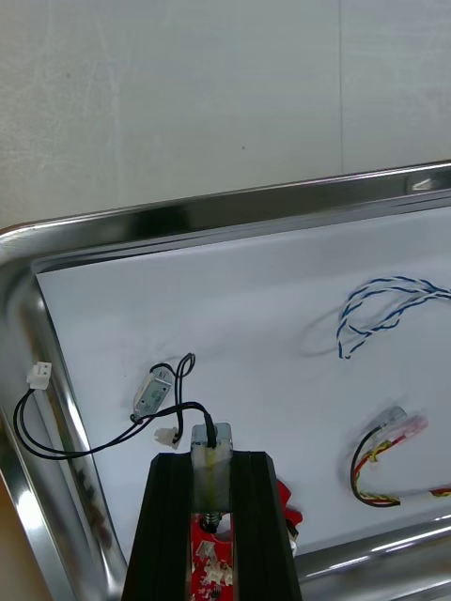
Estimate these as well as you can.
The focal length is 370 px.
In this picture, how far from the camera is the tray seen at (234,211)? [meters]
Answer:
About 0.132 m
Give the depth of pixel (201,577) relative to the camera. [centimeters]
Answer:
About 20.7 cm
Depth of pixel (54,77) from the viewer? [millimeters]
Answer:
About 137 mm
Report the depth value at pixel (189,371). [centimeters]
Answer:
About 18.0 cm
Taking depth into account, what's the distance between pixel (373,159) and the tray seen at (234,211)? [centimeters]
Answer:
About 8.0 cm
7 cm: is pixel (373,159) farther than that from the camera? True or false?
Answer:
True
